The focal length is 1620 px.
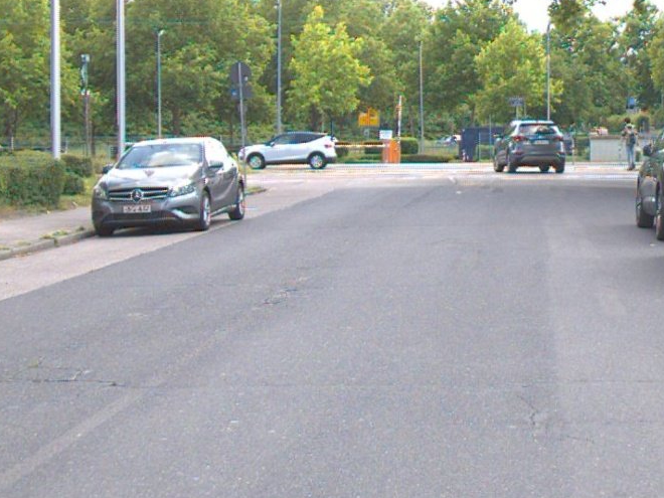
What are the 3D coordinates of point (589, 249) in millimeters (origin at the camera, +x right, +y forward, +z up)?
(3199, 20123, -12)

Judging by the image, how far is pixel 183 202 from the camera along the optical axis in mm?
25522

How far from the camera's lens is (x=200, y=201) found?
84.0ft

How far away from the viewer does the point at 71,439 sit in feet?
27.4

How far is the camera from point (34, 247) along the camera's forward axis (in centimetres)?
2306

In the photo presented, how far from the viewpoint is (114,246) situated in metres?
22.8

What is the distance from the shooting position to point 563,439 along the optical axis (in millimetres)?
8029

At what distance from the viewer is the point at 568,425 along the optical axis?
8.54 m

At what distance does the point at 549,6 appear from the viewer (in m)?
49.4

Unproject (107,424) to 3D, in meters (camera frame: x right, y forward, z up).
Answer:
(-1.18, 8.81, -0.87)

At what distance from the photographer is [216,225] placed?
27120mm
